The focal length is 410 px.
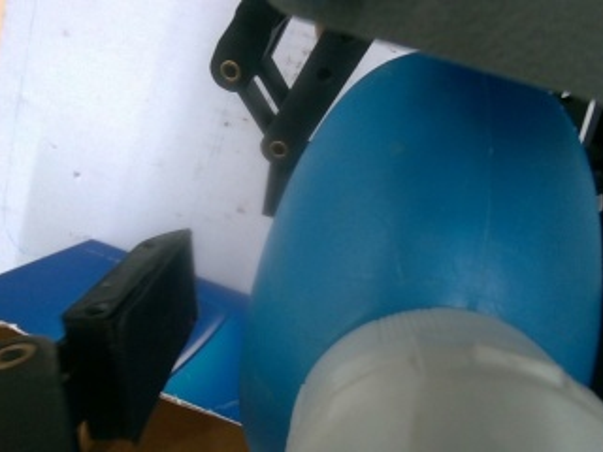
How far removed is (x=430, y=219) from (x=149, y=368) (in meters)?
0.061

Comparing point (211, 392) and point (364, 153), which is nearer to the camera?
point (364, 153)

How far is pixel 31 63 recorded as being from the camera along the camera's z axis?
1.184 ft

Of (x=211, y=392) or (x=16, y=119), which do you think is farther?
(x=16, y=119)

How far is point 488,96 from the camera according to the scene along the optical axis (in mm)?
68

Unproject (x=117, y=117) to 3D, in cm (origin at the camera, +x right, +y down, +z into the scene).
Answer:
(-16.4, -9.7, 36.6)

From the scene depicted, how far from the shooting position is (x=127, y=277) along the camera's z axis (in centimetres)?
8.2

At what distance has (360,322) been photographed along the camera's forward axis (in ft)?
0.201

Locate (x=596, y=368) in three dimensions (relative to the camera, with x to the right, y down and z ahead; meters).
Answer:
(0.054, 0.026, 0.073)

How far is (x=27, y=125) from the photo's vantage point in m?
0.374

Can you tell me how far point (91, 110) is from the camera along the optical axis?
1.201 feet

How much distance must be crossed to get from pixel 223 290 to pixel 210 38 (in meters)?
0.221

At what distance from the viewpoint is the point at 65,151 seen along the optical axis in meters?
0.377

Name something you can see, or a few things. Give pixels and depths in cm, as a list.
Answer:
- white cap (462, 387): 4.5 cm

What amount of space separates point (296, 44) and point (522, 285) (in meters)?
0.322

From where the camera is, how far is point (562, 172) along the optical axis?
2.65 inches

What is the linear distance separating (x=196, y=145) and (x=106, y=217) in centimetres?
11.3

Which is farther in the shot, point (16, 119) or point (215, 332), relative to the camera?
point (16, 119)
